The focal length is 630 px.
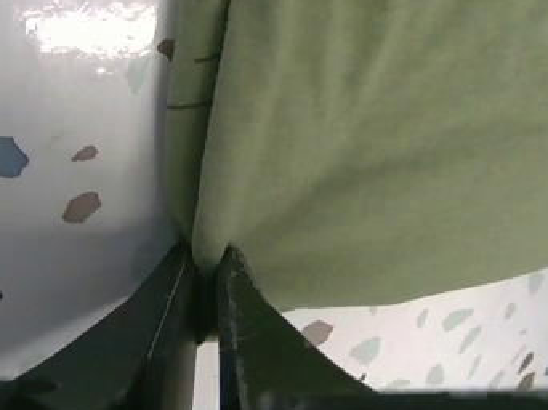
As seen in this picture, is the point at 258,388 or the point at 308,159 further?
the point at 308,159

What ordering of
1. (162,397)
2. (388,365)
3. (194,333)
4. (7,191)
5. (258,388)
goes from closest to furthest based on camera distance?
(258,388)
(162,397)
(7,191)
(194,333)
(388,365)

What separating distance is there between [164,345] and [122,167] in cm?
4.9

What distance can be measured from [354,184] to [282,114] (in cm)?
3.7

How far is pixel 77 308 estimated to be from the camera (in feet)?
0.464

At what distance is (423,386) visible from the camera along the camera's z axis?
259 millimetres

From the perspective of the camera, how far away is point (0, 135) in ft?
0.366

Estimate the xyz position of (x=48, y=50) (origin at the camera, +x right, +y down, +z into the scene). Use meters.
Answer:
(-0.041, -0.028, 0.109)

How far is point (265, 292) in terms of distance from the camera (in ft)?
0.541

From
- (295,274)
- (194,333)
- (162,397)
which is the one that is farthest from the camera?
(295,274)

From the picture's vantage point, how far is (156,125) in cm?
12.9

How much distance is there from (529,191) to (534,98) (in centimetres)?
3.6

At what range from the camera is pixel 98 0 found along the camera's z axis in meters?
0.109

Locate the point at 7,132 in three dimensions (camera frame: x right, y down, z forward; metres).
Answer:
(-0.049, -0.013, 0.112)

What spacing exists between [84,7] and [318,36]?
0.051 m

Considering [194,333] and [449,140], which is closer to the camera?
[194,333]

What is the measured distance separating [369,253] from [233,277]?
73 mm

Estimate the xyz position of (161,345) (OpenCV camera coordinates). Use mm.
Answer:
(-17, 20, 92)

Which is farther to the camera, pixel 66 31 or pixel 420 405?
pixel 66 31

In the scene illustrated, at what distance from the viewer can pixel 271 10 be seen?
0.123 metres

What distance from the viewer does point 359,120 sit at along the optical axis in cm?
15.8

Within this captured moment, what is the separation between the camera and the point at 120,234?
138 millimetres

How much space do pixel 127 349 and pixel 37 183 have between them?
50 mm
